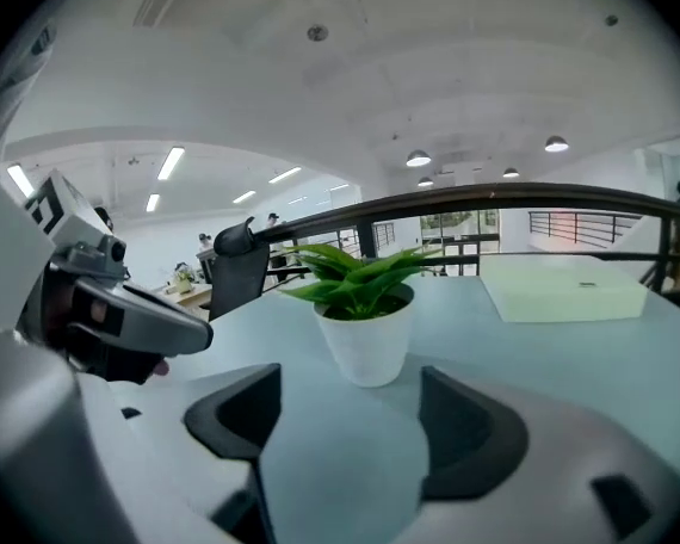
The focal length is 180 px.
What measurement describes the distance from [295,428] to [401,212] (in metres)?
0.62

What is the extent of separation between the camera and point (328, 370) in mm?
221

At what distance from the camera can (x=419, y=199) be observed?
0.53 meters

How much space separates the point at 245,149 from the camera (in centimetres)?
182.0

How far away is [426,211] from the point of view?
1.789 feet

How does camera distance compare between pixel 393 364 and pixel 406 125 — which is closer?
pixel 393 364

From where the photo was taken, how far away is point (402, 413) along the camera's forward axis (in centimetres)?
14.0

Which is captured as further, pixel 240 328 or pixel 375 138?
pixel 375 138

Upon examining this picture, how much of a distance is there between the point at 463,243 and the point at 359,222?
7.64 metres

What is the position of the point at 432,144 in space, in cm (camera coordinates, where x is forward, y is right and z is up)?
(435.9, 267.4, 379.2)

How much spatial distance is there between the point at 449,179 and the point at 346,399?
23.254ft

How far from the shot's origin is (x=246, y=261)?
2.528ft

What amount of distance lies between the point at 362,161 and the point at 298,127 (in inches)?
97.36

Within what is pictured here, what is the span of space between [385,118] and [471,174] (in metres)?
3.45

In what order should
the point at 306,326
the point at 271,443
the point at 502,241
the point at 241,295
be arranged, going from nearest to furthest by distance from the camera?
the point at 271,443, the point at 306,326, the point at 241,295, the point at 502,241

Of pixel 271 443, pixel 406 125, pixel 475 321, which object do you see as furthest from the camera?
pixel 406 125

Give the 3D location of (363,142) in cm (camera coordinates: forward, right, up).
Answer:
(431.2, 59.9, 352.3)

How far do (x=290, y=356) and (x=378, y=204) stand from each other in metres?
0.54

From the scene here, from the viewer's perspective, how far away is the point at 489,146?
12.807 feet

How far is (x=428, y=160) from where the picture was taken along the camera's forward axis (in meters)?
3.08

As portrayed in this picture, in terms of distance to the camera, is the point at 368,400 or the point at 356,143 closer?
the point at 368,400

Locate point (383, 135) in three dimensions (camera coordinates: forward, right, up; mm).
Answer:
(4026, 1097, 3582)

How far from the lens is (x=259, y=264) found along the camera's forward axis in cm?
72.6
